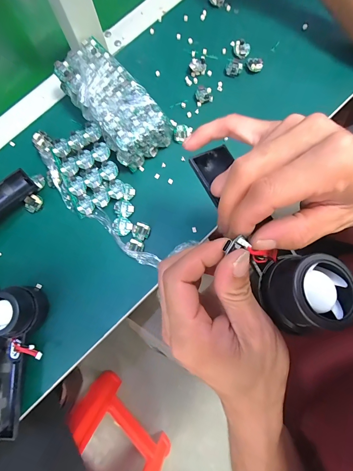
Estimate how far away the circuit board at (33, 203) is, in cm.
35.5
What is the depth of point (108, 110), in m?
0.334
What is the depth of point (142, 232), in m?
0.335
